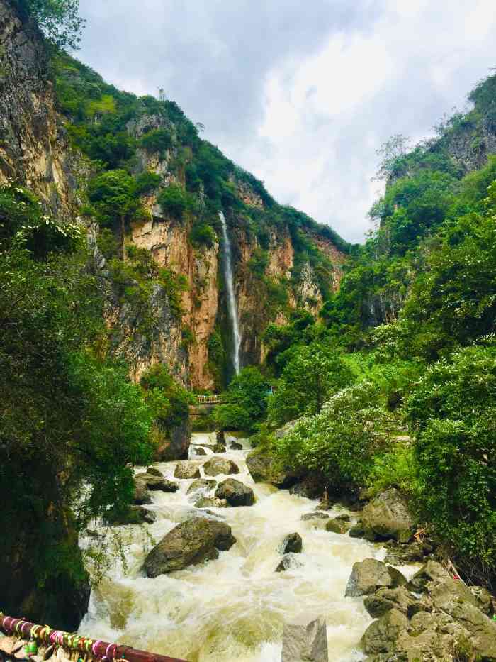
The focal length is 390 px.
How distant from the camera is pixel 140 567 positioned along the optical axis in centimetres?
964

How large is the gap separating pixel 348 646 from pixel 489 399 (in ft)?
19.7

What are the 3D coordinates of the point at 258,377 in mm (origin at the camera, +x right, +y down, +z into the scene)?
(802, 3650, 30656)

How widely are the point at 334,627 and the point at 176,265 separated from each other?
3132 cm

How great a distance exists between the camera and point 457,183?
41031 millimetres

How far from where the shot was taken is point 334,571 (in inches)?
362

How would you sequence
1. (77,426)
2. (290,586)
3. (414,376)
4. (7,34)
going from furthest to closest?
(7,34) → (414,376) → (290,586) → (77,426)

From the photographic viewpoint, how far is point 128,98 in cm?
4778

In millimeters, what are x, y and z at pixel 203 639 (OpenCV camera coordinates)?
(-784, 5459, 6957)

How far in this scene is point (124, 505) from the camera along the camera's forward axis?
25.3 feet

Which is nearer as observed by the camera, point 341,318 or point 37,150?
point 37,150

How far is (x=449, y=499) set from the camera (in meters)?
8.58

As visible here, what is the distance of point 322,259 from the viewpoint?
63.2 metres

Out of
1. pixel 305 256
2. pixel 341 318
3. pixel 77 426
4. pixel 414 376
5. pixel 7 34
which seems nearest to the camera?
pixel 77 426

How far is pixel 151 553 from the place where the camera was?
9.65 m

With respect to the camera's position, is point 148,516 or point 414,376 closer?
point 148,516

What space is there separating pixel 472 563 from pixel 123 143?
134 ft

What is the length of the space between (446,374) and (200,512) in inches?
353

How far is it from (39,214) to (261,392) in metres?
22.2

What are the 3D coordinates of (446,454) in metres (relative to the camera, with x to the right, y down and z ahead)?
(4.35, 2.71, 8.62)

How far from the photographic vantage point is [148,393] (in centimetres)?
2233

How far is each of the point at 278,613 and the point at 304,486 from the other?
786cm

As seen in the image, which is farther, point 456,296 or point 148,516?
point 456,296
